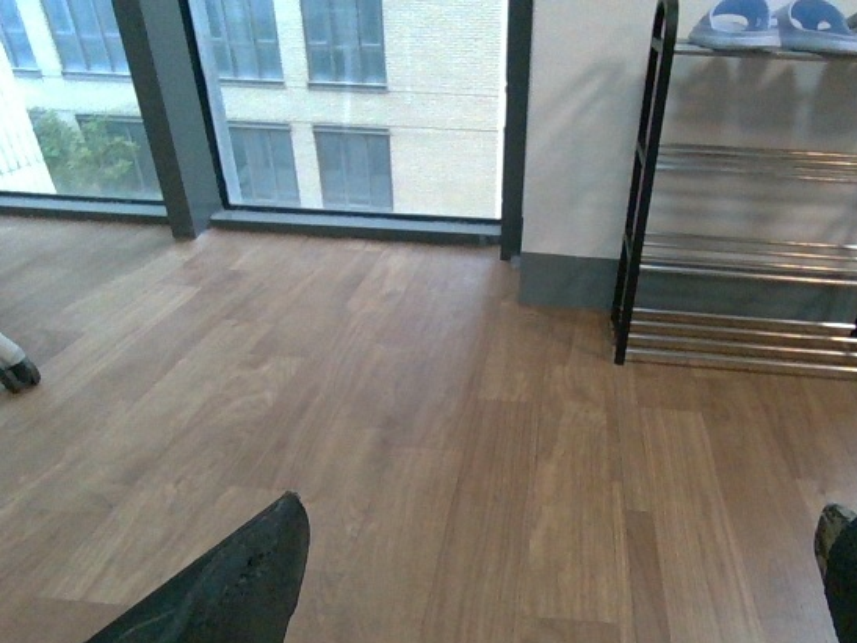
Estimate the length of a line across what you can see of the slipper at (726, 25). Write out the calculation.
Physical size ≈ 11.0 cm
Endpoints: (696, 25), (774, 25)
Apparent size = 774 - 696 = 78 px
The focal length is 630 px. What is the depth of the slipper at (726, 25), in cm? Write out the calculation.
Depth = focal length · physical size / apparent size = 630 · 11.0 / 78 = 88.8 cm
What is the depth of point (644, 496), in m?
0.84
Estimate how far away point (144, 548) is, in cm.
73.5
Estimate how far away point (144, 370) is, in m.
1.05
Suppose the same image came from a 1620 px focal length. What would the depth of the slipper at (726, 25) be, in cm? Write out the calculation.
Depth = focal length · physical size / apparent size = 1620 · 11.0 / 78 = 228.5 cm
